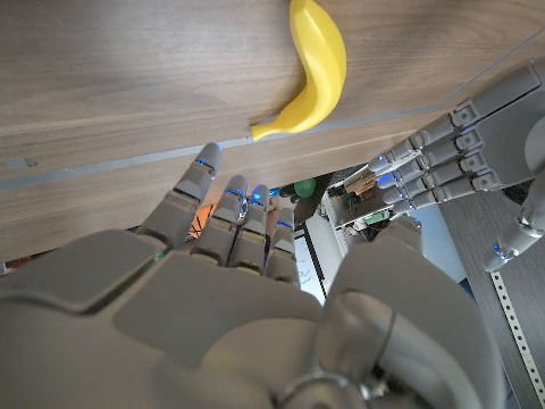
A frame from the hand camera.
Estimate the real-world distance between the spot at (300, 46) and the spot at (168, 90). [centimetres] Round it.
11cm
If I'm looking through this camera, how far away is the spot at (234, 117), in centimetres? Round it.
28cm
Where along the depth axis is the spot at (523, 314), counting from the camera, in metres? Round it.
0.96m
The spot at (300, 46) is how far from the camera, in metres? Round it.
0.18m
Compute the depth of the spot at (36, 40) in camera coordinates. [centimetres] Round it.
15cm
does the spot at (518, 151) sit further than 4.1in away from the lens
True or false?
True
